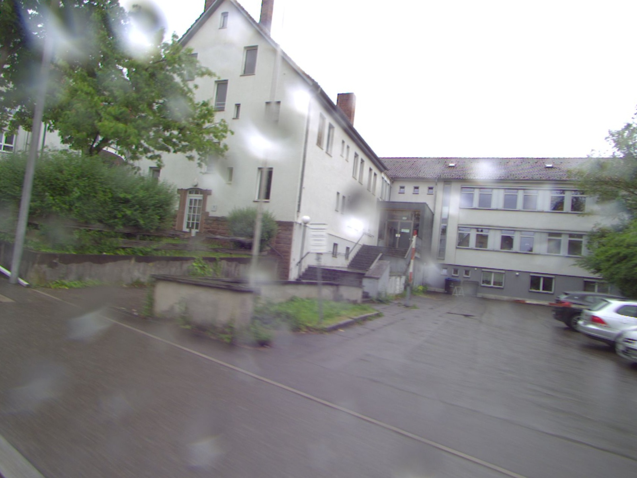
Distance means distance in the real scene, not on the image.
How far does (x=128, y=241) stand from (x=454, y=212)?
94.5 feet

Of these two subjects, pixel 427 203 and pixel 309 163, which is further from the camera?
pixel 427 203

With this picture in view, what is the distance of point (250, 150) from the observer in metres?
20.0

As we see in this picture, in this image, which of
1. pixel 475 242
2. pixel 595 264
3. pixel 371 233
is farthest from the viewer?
pixel 475 242

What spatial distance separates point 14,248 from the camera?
28.6 feet

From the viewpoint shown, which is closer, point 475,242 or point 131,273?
point 131,273

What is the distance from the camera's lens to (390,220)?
31.5 meters

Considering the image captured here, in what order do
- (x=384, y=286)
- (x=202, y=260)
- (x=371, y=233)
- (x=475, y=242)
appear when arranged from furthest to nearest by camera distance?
(x=475, y=242), (x=371, y=233), (x=384, y=286), (x=202, y=260)

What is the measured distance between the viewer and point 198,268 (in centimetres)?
1219

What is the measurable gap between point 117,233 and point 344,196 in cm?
1585

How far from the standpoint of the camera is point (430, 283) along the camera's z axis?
1341 inches

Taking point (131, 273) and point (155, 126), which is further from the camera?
point (155, 126)

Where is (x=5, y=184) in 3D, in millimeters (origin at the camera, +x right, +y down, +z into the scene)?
(-7171, -1204, 9319)

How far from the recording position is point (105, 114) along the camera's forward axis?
1083cm

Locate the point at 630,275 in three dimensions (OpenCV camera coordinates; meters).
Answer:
(14.78, 1.65, 18.01)

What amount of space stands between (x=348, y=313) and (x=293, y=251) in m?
8.48

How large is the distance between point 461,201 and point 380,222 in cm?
787

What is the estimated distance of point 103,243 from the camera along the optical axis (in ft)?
32.4

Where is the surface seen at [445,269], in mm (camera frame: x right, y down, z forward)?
(12639, 2969, 38615)

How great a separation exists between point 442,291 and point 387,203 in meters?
9.13

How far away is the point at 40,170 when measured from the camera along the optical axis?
9.13 meters

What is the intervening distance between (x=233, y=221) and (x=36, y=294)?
9484 mm

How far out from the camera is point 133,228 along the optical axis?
1078 cm
